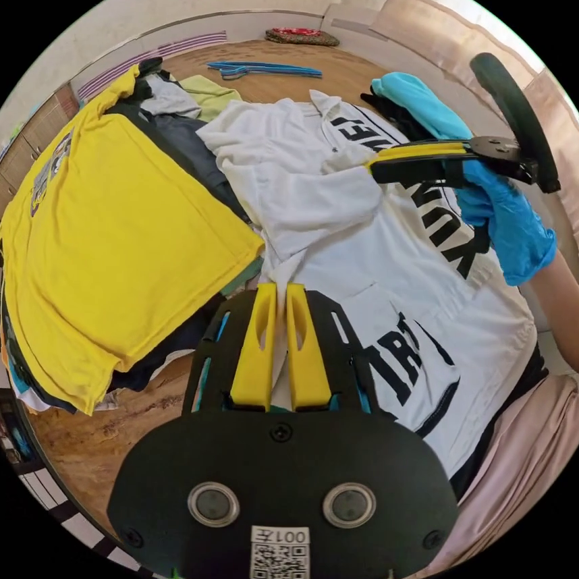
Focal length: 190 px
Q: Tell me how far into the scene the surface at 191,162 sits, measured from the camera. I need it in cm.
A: Roughly 19.6 centimeters from the viewpoint.
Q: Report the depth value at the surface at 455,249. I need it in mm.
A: 197 millimeters.
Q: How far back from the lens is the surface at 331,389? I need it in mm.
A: Maybe 64 millimeters.
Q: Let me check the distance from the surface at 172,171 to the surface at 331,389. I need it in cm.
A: I get 26.9 centimeters.
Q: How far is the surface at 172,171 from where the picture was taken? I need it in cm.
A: The depth is 18.1 centimeters.
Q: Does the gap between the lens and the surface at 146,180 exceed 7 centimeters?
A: yes
